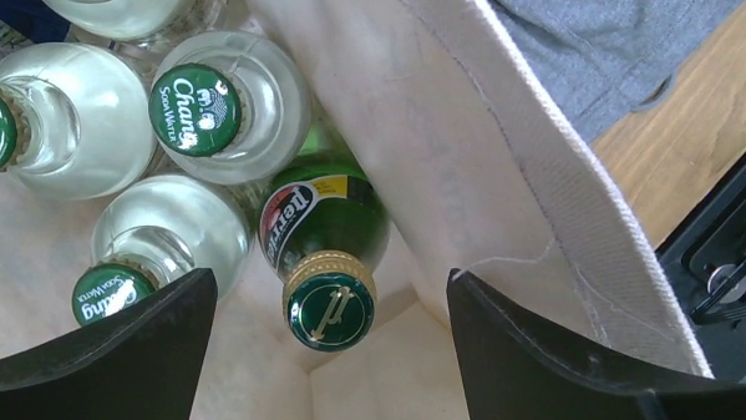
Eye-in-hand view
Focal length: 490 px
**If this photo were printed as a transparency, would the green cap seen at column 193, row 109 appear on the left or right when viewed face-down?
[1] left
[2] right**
2

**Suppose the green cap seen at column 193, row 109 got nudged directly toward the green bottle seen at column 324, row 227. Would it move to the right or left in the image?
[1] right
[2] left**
1

